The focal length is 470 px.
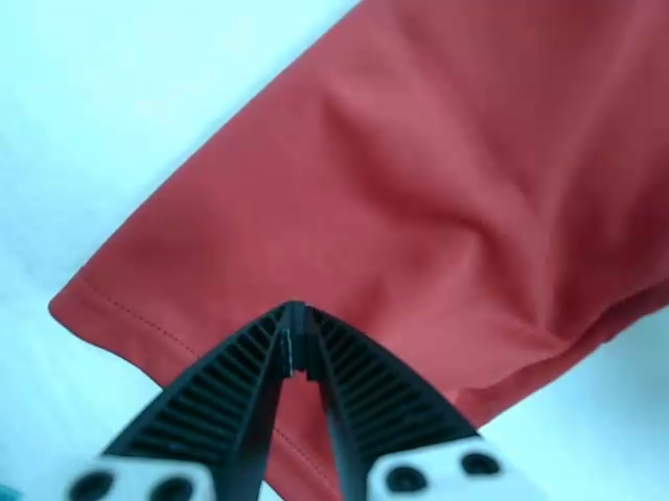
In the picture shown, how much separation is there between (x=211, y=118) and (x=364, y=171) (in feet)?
0.185

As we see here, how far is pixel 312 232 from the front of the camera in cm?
17.4

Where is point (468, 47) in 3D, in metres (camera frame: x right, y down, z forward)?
(0.043, -0.065, 0.152)

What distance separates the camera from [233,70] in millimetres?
160

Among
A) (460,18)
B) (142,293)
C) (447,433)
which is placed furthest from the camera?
(142,293)

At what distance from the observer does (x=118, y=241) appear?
0.573 ft

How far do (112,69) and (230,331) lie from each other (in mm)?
103

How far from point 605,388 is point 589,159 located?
93 millimetres

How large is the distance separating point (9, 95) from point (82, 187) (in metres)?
0.038

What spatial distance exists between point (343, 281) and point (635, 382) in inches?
4.85

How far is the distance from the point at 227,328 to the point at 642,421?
172 mm

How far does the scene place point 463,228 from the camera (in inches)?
6.73

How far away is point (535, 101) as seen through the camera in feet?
0.514

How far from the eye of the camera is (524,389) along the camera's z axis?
0.619ft

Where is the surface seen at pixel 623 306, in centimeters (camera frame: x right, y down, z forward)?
(10.7, 2.1, 17.6)

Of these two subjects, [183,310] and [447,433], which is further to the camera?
[183,310]

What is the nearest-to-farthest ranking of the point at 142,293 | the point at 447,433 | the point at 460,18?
the point at 447,433
the point at 460,18
the point at 142,293

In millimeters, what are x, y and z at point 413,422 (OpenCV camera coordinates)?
(14, 31, 87)

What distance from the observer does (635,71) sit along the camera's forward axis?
0.151m

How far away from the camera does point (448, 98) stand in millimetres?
158

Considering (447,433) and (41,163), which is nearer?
(447,433)

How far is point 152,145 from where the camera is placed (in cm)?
16.8

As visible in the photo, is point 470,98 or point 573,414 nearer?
point 470,98
